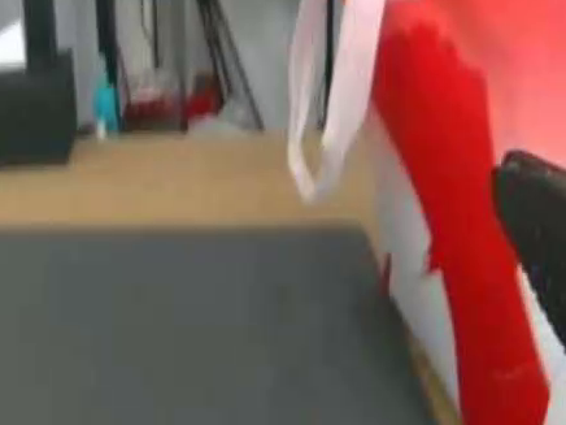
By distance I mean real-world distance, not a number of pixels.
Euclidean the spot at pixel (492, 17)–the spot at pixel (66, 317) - 36.7 centimeters
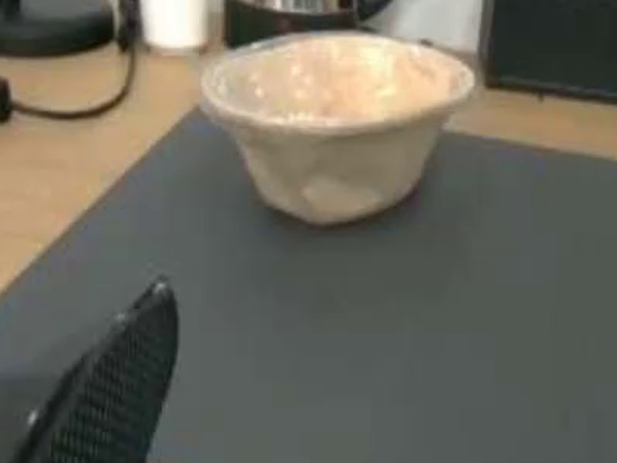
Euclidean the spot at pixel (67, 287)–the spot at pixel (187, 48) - 38.9 centimeters
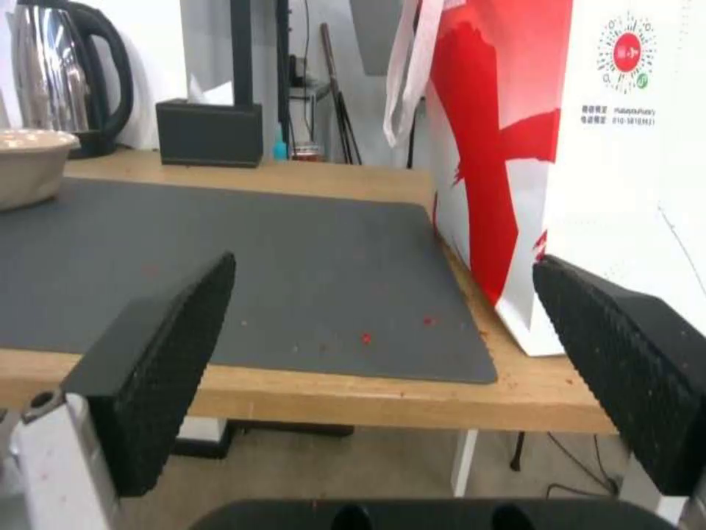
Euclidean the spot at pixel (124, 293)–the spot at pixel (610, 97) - 44.4 centimeters
